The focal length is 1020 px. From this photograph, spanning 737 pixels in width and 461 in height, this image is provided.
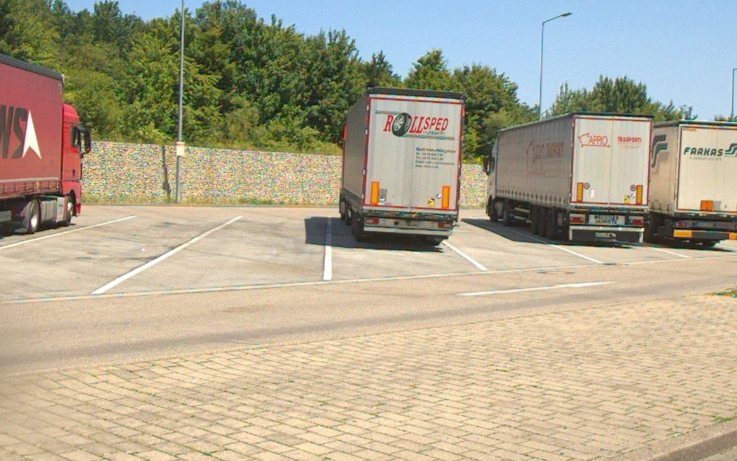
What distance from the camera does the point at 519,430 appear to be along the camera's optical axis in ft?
21.2

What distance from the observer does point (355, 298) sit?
1539 centimetres

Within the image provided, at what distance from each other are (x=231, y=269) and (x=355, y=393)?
504 inches

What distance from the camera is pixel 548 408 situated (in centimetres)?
715

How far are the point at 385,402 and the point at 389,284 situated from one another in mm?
10892

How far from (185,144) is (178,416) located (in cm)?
4208

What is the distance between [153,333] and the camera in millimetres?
10886

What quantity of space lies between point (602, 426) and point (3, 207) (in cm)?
2133

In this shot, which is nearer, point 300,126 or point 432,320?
point 432,320

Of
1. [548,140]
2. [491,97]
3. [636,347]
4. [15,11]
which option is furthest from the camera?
[491,97]

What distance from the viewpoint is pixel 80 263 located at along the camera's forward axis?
19.5 m

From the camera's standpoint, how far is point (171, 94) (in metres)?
50.7

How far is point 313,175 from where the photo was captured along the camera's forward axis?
55.1 meters

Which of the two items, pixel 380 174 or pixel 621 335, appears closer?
pixel 621 335

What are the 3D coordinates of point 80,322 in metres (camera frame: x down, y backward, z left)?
(1.02, -11.90, 3.35)

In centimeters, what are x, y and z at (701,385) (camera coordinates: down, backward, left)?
(116, -820, -263)

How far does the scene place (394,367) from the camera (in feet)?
27.6

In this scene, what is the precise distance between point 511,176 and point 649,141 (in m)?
10.3

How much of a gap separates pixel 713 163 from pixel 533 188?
6.81 m

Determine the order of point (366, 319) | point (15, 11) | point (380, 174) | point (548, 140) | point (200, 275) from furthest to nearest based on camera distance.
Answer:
point (15, 11), point (548, 140), point (380, 174), point (200, 275), point (366, 319)

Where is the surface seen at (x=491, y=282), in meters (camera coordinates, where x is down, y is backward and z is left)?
(0.91, -18.93, -2.26)

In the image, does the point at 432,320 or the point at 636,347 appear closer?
the point at 636,347

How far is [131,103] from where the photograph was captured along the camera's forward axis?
51.8 metres
